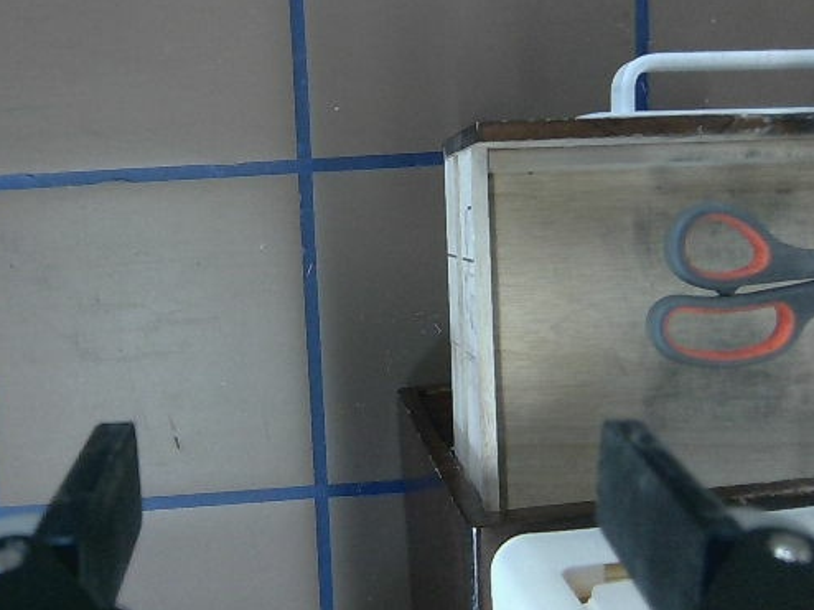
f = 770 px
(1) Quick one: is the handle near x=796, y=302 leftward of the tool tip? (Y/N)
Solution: N.
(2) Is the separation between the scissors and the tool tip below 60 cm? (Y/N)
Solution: Y.
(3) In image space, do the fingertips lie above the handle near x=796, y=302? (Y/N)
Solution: N.
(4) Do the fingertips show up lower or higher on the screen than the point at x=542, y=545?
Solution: In the photo, the fingertips appear higher than the point at x=542, y=545.
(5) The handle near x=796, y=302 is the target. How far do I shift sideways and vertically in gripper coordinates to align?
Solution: Aligning the claw with the handle near x=796, y=302 in gripper coordinates takes 25.5 cm right and 5.1 cm down.
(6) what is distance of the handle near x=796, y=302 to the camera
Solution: The distance between the lens and the handle near x=796, y=302 is 43.2 cm.
